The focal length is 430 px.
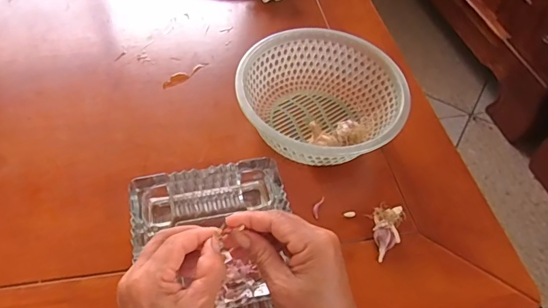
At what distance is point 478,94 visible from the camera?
1.365 meters

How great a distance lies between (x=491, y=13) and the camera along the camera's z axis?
1.249m

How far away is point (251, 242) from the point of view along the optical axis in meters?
0.347

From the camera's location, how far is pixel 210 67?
0.564m

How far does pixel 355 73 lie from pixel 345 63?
0.016 m

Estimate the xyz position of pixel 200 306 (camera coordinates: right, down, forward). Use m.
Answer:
(-0.053, 0.105, 0.310)

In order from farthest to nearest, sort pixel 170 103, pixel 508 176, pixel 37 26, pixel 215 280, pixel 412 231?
pixel 508 176 → pixel 37 26 → pixel 170 103 → pixel 412 231 → pixel 215 280

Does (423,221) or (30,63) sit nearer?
(423,221)

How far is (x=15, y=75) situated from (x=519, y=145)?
122.9 cm

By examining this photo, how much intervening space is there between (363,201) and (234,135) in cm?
15.8

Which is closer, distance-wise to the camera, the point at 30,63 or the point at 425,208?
the point at 425,208

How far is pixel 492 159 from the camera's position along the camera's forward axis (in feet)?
4.055

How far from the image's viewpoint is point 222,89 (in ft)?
1.778

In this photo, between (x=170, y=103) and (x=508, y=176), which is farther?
(x=508, y=176)

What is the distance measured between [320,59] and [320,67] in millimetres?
11

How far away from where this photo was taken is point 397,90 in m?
0.483

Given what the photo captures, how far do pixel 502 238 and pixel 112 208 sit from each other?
38.9 centimetres

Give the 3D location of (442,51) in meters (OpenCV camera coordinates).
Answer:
(0.567, -0.356, 1.525)

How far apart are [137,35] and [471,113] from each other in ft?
3.502

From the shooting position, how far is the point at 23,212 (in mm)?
424

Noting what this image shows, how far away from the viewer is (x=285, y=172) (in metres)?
0.474

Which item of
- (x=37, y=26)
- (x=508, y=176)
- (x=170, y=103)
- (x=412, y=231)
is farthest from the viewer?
(x=508, y=176)

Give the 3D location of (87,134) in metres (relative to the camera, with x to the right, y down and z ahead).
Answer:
(-0.218, -0.023, 0.487)
